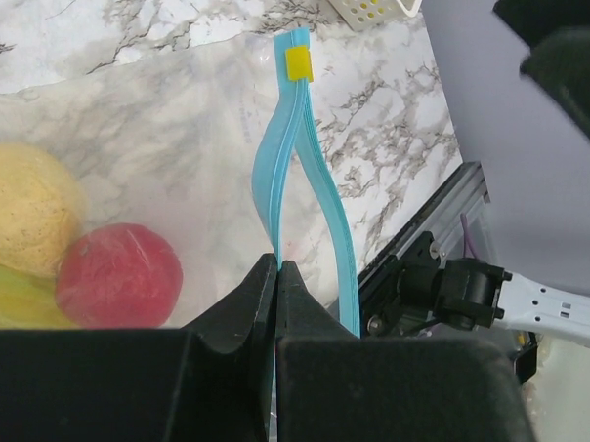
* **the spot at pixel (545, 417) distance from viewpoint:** 228.3cm
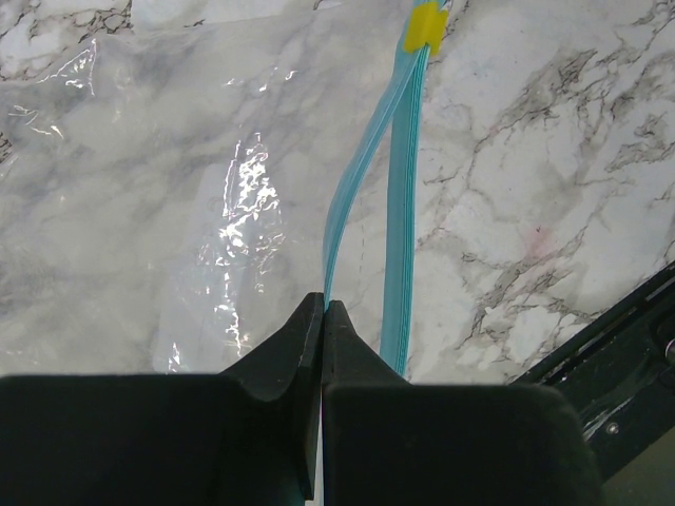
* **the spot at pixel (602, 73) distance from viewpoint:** 34.7cm
